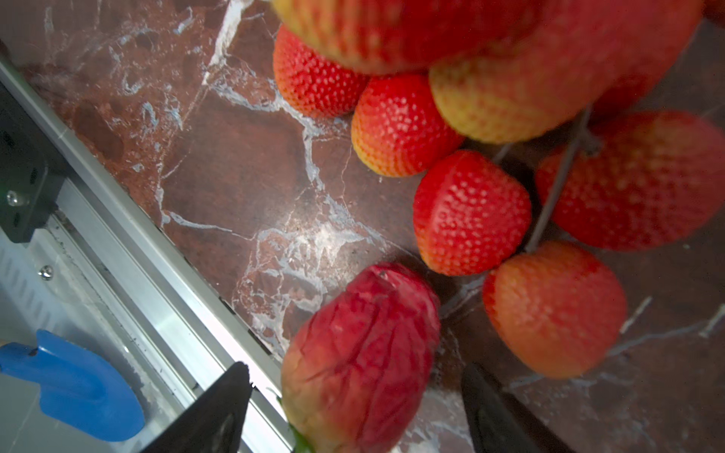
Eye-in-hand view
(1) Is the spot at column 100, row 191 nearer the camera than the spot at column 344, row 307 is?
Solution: Nope.
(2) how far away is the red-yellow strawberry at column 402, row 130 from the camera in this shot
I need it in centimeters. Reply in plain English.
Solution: Approximately 7.9 centimeters.
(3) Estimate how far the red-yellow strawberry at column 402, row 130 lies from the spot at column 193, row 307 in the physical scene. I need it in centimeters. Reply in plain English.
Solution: 14.8 centimeters or so.
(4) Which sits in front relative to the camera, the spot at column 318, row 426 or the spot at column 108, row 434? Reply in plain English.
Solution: Should be the spot at column 318, row 426.
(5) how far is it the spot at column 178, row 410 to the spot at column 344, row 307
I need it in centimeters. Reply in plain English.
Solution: Just about 14.3 centimeters.
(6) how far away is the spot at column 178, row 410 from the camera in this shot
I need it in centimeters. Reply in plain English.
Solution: Around 15.3 centimeters.
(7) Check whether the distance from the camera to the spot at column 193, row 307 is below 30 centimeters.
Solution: Yep.
